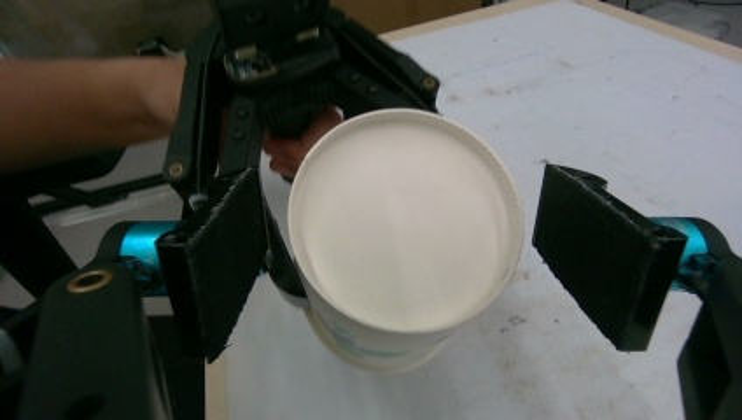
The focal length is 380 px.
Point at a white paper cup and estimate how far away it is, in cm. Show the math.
Location: (405, 214)
Edge pixels: (316, 146), (471, 317)
Size in the image = sqrt((471 - 316)^2 + (317 - 146)^2) = 231 px
True size ≈ 5.2 cm
Distance from the camera = focal length * true size / size in the image = 380 * 5.2 / 231 = 8.6 cm
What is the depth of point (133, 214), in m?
1.248
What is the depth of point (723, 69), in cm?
36.0
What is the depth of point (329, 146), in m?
0.091
